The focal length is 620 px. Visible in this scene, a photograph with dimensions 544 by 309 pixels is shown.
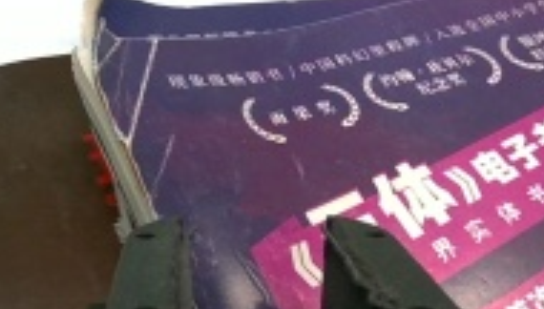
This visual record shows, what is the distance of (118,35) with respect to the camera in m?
0.16

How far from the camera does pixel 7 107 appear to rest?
157mm

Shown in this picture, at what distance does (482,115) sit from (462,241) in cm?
4.5

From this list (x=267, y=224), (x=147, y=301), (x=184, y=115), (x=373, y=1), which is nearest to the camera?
(x=147, y=301)

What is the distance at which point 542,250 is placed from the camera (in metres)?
0.12

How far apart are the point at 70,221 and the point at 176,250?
0.199 ft

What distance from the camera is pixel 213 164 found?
0.12m

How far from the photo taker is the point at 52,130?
156 mm

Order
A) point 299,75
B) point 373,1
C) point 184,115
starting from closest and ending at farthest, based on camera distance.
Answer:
point 184,115, point 299,75, point 373,1

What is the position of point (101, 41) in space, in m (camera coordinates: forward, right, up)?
(0.154, -0.042, 0.028)

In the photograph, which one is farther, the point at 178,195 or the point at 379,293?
the point at 178,195

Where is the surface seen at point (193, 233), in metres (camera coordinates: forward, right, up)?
(0.109, -0.014, -0.014)

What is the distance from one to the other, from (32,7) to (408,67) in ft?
0.39

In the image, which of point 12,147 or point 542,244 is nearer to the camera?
point 542,244

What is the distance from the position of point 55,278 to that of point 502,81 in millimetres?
120

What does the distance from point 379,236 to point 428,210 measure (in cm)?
3.3

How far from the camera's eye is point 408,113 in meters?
0.15

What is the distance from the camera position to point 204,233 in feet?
0.36

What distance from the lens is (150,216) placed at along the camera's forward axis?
0.364ft

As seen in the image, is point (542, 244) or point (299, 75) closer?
point (542, 244)

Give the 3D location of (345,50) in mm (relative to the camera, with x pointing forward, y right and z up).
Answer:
(168, 18, 27)

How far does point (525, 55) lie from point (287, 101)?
7.3 centimetres

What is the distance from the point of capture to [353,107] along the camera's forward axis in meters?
0.15
